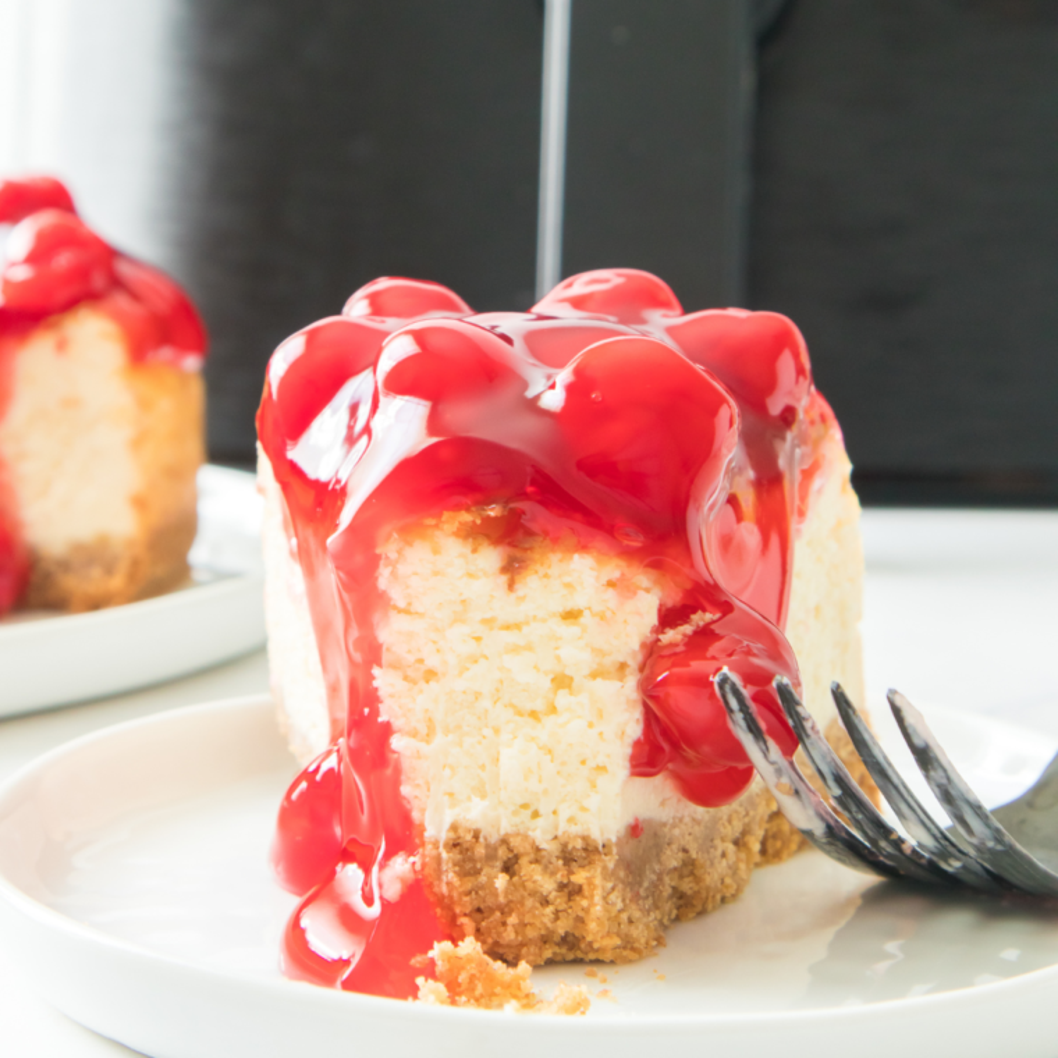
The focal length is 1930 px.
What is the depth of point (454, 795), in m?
0.214
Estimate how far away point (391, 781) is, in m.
0.213
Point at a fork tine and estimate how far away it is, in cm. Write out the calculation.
Location: (908, 801)
Edge pixels: (830, 687), (986, 890)
Apparent size = √((986 - 830)² + (890 - 687)²) = 256 px
True size ≈ 2.9 cm
Distance from the camera = focal length × true size / apparent size = 1930 × 2.9 / 256 = 21.9 cm
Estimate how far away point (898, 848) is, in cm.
21.8
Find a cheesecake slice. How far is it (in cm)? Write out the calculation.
Location: (538, 616)
Edge pixels: (409, 989), (638, 276)
Apparent size = √((638 - 409)² + (989 - 276)²) = 749 px
True size ≈ 8.3 cm
Distance from the camera = focal length × true size / apparent size = 1930 × 8.3 / 749 = 21.4 cm
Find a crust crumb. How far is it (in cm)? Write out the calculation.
Location: (492, 983)
Edge pixels: (419, 977), (589, 1005)
Apparent size = √((589 - 419)² + (1005 - 977)²) = 172 px
True size ≈ 1.7 cm
Distance from the camera = focal length × true size / apparent size = 1930 × 1.7 / 172 = 19.1 cm
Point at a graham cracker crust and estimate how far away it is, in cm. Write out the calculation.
Location: (609, 880)
Edge pixels: (450, 918), (876, 796)
Apparent size = √((876 - 450)² + (918 - 796)²) = 443 px
True size ≈ 5.0 cm
Distance from the camera = focal length × true size / apparent size = 1930 × 5.0 / 443 = 21.8 cm
